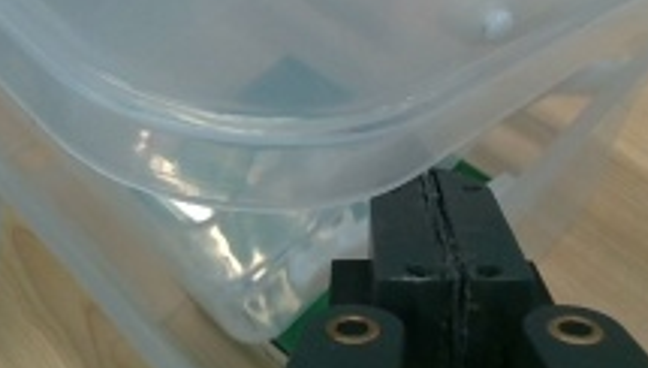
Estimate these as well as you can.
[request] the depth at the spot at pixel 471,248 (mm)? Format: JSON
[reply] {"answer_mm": 89}
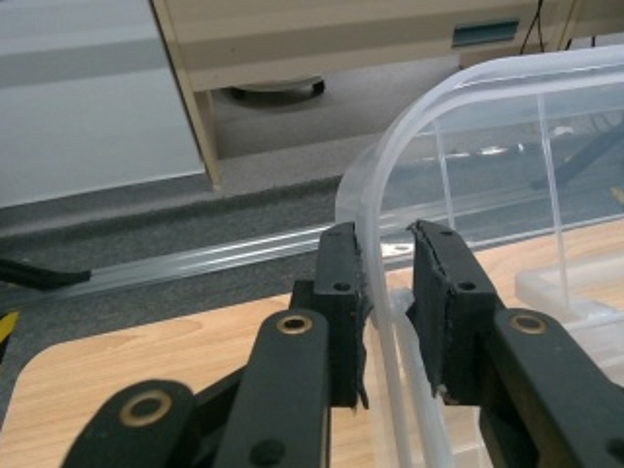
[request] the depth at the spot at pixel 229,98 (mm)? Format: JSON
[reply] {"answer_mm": 1807}
